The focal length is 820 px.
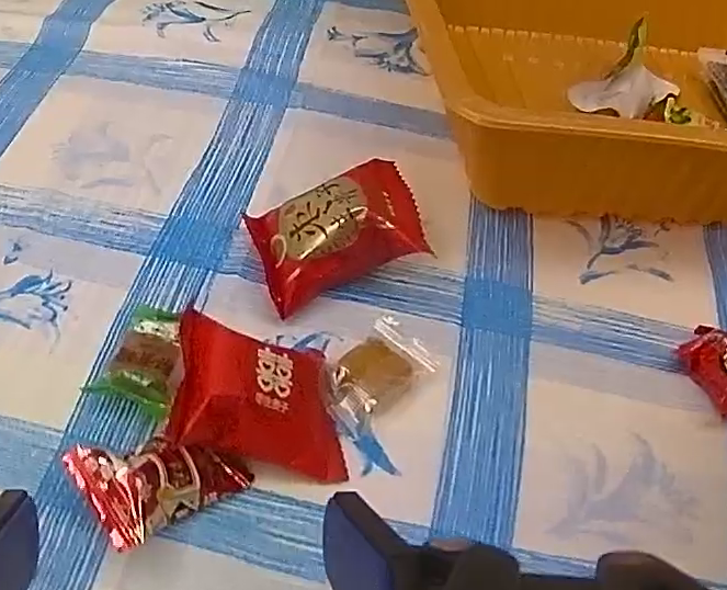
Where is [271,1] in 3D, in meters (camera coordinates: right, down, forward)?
(-0.048, -0.169, 0.450)

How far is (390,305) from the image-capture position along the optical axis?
1.022 feet

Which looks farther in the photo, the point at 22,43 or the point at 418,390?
the point at 22,43

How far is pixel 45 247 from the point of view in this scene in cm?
30.5

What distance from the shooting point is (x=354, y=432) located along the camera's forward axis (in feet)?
0.886

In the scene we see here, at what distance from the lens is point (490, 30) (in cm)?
45.9

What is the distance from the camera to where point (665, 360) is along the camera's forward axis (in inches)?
12.31

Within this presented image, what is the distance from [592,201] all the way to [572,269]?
0.031 meters

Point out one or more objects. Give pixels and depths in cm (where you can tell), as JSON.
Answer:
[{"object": "clear-wrapped brown toffee", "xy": [377, 370]}, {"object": "green-ended candy", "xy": [146, 361], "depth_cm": 26.0}, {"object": "gold emblem", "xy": [336, 233], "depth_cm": 29.1}, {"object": "flat red pillow packet", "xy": [253, 408], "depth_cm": 23.6}, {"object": "crinkly red twist-wrapped sweet", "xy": [155, 479], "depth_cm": 22.5}]

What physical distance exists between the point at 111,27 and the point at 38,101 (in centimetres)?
7.2

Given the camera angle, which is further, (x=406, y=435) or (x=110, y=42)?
(x=110, y=42)

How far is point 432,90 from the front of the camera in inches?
16.15

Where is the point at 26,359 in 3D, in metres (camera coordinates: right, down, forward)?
(-0.117, 0.023, 0.269)

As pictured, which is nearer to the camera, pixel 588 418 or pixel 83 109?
pixel 588 418

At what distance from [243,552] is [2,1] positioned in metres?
0.363

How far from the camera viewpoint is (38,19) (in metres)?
0.416

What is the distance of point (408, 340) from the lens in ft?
0.984

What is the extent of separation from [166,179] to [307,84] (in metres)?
0.098
